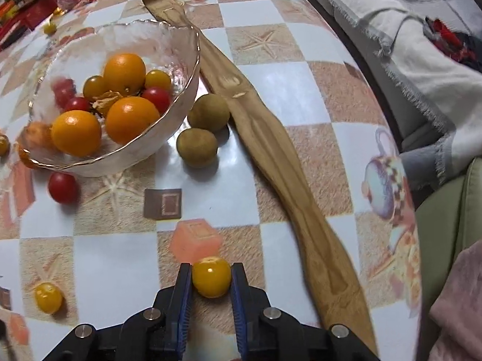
**Question:** For grasp planning: is the width of the yellow-green fruit at 196,144 more than 10 mm?
**Answer:** Yep

**Question:** Keeping the red tomato at 63,186 where it is, which way must the yellow tomato at 212,272 be moved to reach it, right or left?
**Answer:** Left

**Question:** Toward the yellow tomato at 212,272: must the wooden paddle shift left or right in the frame?
**Answer:** Left

**Question:** left or right: which way does the yellow-green fruit at 196,144 go to reach the wooden paddle?
**Answer:** Right

